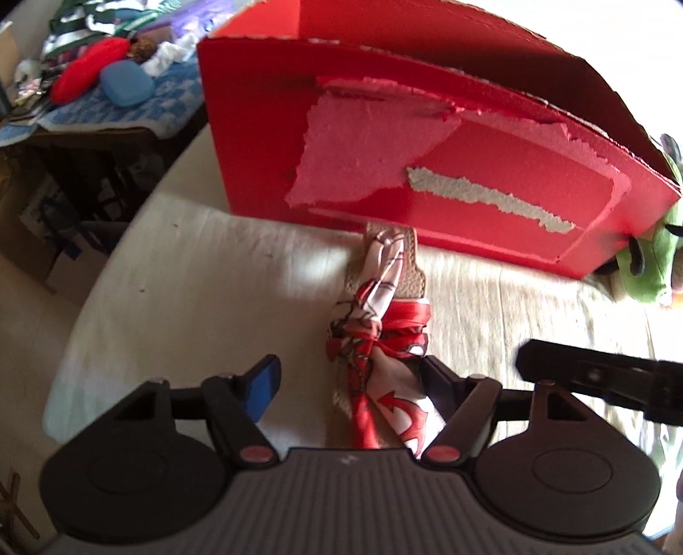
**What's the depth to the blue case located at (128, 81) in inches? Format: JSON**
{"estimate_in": 10.8}

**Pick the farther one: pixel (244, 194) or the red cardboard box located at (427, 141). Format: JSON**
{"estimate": "pixel (244, 194)"}

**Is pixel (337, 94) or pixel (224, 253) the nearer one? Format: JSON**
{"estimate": "pixel (337, 94)"}

